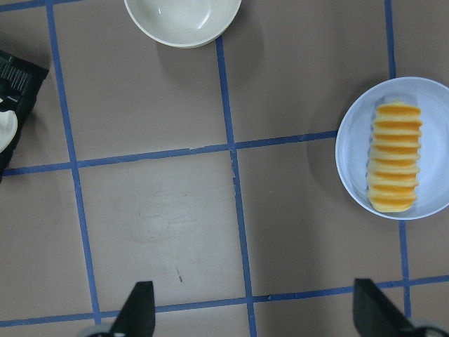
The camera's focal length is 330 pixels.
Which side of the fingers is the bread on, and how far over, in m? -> 0.210 m to the right
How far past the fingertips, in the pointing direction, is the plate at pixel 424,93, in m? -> ~0.317 m
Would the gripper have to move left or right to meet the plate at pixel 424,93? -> right
